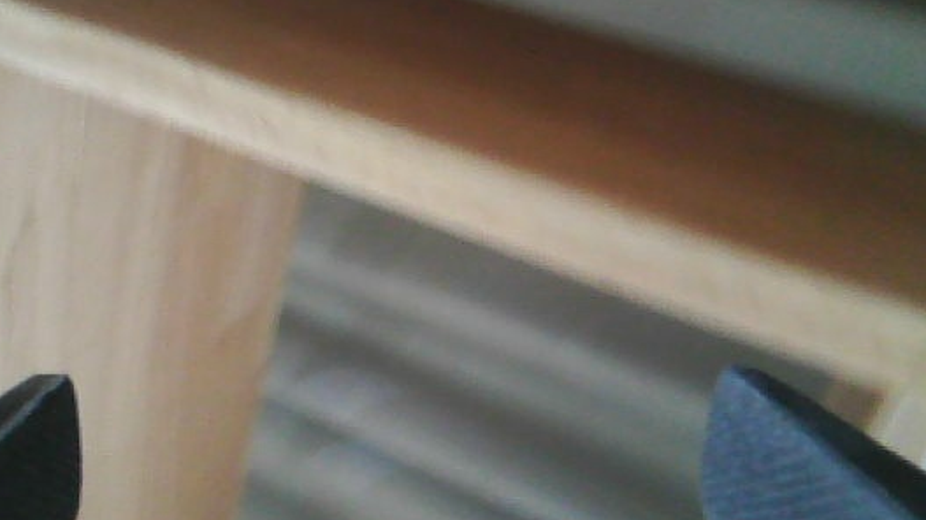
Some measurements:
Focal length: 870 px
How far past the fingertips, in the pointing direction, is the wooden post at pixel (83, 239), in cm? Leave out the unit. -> 20.3
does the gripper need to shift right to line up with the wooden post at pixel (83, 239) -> no
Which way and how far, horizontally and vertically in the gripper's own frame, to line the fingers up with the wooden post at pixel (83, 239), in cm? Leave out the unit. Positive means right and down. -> (-11.4, 5.6)
